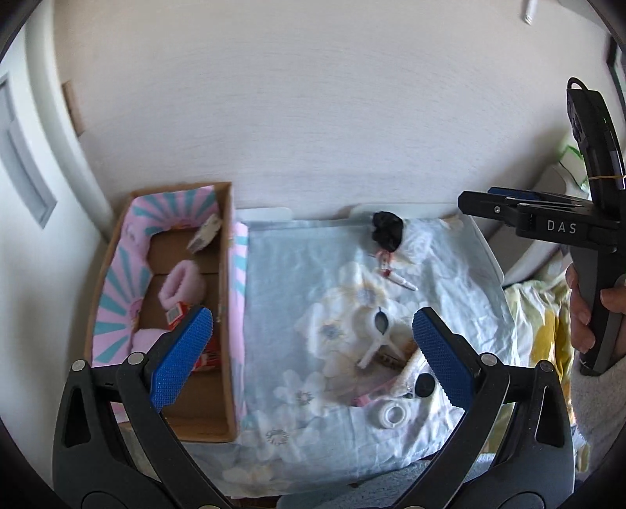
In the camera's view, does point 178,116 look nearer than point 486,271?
Yes

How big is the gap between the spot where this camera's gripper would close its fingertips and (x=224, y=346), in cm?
12.2

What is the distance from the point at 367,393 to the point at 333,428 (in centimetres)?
7.0

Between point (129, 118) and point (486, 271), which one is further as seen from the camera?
point (486, 271)

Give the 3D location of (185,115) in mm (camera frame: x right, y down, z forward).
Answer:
(-155, -161, 233)

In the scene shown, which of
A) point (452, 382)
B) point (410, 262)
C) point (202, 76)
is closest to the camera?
point (452, 382)

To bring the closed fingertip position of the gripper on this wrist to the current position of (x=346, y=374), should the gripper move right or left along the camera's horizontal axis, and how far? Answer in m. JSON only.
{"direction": "right", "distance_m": 0.048}

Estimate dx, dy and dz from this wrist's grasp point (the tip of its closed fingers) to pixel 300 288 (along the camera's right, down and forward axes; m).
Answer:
(-0.017, 0.030, 0.241)

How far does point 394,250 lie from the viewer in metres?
0.40

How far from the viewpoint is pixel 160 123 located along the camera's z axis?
9.02 inches

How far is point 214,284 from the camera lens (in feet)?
1.09

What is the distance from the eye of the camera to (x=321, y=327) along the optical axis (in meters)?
0.34

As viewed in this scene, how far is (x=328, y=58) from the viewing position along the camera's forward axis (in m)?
0.20

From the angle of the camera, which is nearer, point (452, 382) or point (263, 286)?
point (452, 382)

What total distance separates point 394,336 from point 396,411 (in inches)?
4.59

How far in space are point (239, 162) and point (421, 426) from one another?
46.3 centimetres

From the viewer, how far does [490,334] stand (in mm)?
341

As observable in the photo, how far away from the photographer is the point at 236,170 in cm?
31.7

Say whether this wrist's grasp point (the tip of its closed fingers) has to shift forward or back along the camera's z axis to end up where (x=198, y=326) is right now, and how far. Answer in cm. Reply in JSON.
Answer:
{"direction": "back", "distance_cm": 3.8}

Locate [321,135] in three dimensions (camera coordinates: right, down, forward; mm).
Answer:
(12, -145, 290)

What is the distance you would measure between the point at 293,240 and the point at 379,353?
0.23m

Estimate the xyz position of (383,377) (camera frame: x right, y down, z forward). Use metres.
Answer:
(0.102, 0.187, 0.297)

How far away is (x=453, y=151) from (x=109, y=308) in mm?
544

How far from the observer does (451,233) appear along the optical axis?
46.2 centimetres

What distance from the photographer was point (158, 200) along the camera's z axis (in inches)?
11.98

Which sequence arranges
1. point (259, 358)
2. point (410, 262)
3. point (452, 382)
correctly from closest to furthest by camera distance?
point (452, 382)
point (259, 358)
point (410, 262)

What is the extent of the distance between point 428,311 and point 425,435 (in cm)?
31.1
